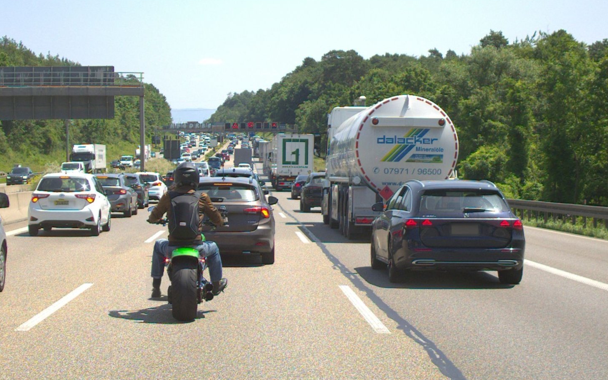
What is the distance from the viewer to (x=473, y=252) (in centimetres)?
1942

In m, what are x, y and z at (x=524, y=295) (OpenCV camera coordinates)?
(2.85, 1.36, 18.72)

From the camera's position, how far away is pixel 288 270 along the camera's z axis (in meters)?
23.2

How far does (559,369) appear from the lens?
1150cm

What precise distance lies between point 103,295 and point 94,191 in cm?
1580

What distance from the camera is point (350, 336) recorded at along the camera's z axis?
45.1 ft

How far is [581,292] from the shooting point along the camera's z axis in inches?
762

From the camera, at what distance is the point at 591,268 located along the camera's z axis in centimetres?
2407

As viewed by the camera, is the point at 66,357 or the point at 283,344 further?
the point at 283,344

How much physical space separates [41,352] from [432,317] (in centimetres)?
496

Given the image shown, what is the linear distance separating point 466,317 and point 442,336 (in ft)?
5.78

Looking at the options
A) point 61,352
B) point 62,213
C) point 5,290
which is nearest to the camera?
point 61,352

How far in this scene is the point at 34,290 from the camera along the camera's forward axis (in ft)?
60.5

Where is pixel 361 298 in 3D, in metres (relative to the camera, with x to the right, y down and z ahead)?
(0.71, 1.34, 17.89)

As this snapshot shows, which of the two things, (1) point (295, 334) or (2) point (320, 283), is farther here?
(2) point (320, 283)

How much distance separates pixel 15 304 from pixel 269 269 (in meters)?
7.21

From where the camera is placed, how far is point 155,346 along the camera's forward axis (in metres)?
12.8

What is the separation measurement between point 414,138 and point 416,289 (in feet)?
44.2

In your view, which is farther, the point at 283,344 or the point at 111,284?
the point at 111,284

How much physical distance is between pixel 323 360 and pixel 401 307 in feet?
16.5

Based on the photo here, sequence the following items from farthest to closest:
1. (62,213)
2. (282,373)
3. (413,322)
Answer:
(62,213)
(413,322)
(282,373)

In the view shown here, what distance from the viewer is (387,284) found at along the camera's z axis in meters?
20.4

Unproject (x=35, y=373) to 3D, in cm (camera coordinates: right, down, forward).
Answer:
(-204, 139, 1093)
